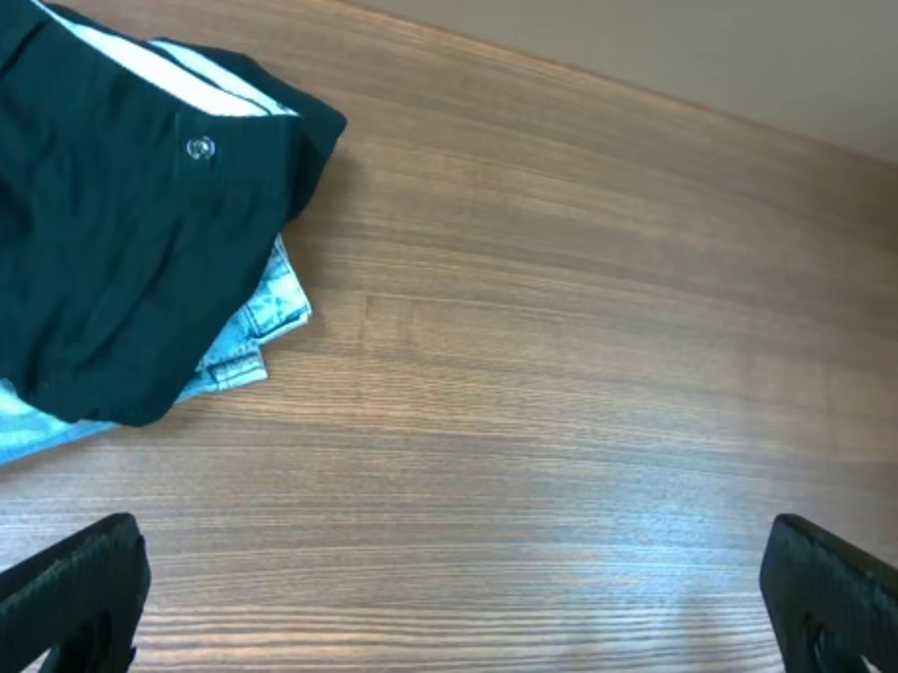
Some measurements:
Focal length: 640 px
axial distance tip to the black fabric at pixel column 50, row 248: 260 millimetres.
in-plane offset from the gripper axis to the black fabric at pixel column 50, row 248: 226 millimetres left / 46 millimetres down.
